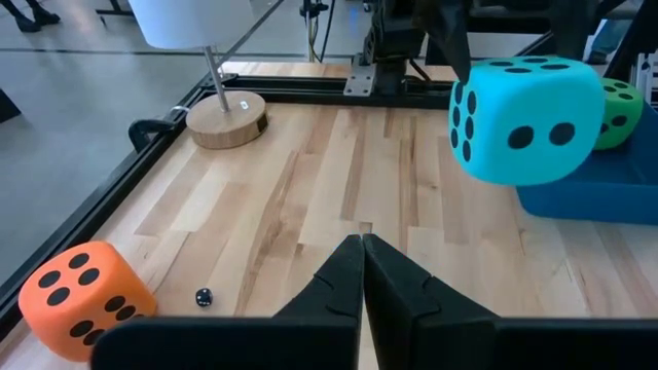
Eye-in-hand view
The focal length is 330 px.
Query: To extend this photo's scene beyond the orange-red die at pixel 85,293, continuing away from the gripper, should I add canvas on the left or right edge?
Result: Left.
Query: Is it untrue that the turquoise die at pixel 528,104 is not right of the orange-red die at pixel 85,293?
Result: Yes.
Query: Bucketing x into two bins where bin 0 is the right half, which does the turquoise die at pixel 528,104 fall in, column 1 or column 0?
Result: Column 0.
